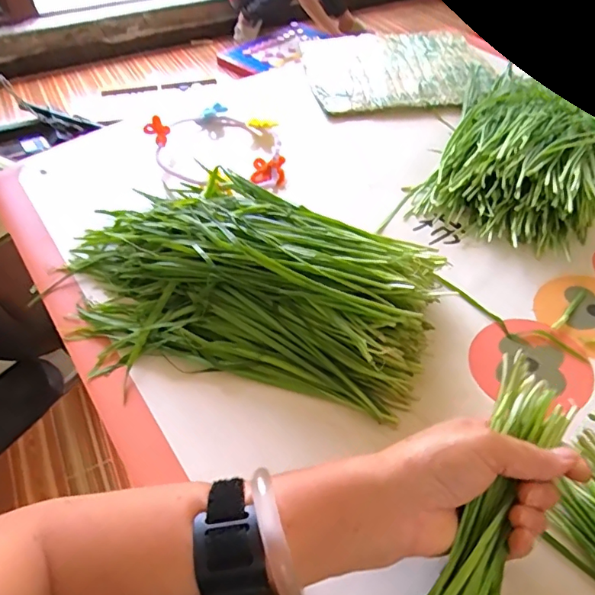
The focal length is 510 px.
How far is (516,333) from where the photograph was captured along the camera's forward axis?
0.441 metres

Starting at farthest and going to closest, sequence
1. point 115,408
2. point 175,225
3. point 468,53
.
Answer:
point 468,53 → point 175,225 → point 115,408

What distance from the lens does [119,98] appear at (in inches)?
91.39

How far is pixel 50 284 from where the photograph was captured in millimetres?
486

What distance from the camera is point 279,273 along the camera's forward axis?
412 millimetres

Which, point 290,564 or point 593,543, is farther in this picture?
point 593,543

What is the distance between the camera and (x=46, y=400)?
100.3 centimetres

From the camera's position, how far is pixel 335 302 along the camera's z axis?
39.3 cm

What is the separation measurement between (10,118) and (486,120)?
7.157ft

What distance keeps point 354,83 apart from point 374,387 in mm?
514

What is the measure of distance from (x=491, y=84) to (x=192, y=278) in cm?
55.5

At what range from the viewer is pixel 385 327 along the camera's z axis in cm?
38.9

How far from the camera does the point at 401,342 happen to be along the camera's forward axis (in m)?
0.396

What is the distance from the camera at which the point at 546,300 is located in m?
0.469

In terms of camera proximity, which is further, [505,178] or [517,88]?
[517,88]

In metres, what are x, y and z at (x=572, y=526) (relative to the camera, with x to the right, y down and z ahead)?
(0.178, 0.148, 0.329)

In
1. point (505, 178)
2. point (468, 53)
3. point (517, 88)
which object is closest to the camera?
point (505, 178)

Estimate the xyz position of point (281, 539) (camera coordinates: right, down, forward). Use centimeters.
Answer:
(-0.8, 12.5, 26.3)

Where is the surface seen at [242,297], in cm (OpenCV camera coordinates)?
(-4.7, 0.0, 43.5)

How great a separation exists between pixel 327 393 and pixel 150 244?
21.5 centimetres

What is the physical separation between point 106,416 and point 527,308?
37.4 centimetres

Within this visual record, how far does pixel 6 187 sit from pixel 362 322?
46.3 cm

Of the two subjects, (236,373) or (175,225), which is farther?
(175,225)
